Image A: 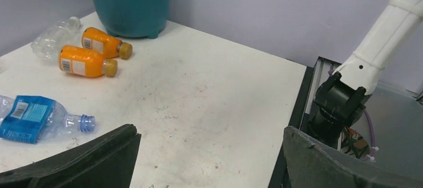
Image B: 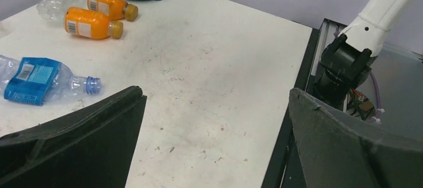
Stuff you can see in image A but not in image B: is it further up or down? Up
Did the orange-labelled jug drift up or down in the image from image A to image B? Up
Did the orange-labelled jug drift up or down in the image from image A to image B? Up
